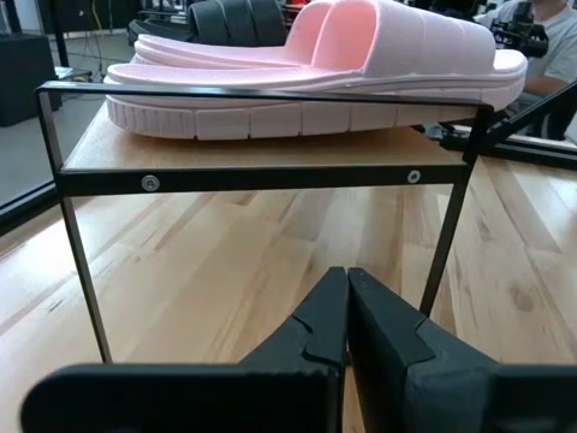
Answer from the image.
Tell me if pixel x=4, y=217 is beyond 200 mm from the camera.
yep

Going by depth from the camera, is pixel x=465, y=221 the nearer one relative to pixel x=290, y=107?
nope

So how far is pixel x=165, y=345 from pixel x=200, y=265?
92 mm

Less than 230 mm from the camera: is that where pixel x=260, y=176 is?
yep

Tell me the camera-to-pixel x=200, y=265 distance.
356 mm

